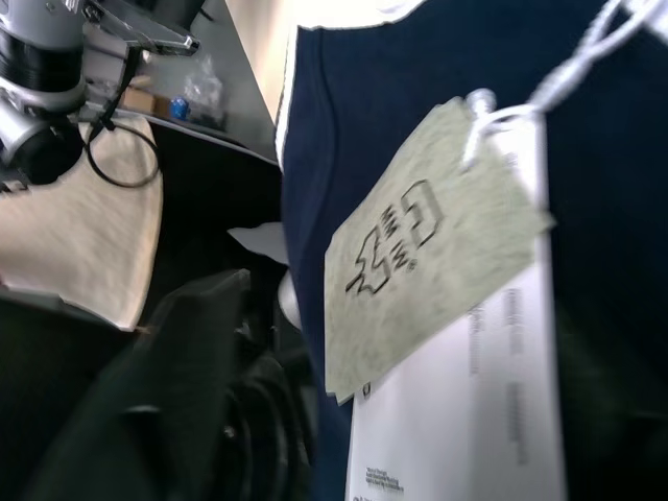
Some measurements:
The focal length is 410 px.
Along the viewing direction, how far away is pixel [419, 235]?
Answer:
11.8 cm.
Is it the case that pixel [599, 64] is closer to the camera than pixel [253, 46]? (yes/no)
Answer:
Yes.
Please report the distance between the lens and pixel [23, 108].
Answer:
30.5 cm.
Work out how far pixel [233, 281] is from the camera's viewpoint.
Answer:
9.3 cm.
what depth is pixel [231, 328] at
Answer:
8.5 cm.
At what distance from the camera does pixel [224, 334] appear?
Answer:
8.3 cm.
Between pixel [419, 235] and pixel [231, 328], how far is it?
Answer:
6.0 cm.
